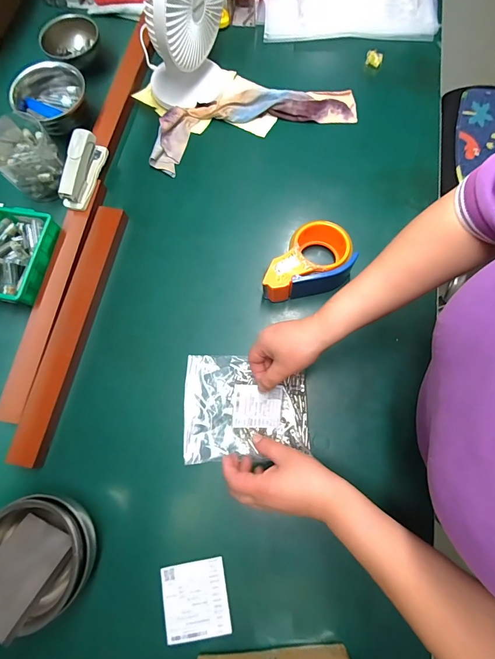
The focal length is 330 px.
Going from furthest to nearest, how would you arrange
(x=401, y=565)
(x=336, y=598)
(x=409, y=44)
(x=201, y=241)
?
(x=409, y=44) > (x=201, y=241) > (x=336, y=598) > (x=401, y=565)

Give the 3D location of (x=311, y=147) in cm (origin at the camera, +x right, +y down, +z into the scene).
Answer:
(11.5, -32.8, 58.9)

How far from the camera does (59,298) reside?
0.54m

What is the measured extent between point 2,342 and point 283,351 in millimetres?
446

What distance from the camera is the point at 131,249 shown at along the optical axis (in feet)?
1.84

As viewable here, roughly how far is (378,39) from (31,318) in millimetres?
810

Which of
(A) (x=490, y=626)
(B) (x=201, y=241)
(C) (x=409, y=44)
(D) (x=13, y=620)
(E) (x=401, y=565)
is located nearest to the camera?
(A) (x=490, y=626)

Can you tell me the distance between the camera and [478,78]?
182.6 centimetres

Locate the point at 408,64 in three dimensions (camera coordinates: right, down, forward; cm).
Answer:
(30.9, -50.9, 62.1)

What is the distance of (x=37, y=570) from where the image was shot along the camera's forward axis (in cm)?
37.7

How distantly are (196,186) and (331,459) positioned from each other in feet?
1.61

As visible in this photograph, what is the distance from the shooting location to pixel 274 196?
57.2cm

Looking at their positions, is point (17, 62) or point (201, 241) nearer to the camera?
point (201, 241)

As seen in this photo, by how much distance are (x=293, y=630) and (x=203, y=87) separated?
0.88m

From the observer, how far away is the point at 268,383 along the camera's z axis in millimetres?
411

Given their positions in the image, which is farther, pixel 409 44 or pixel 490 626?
pixel 409 44

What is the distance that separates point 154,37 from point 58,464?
2.073 ft

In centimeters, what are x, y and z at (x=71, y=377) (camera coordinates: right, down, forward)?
(-27.0, 7.3, 52.3)

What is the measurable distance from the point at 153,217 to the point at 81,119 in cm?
23.6

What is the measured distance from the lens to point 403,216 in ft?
1.75

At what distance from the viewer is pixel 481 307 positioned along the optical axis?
21.8cm

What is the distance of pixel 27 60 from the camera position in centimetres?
67.2
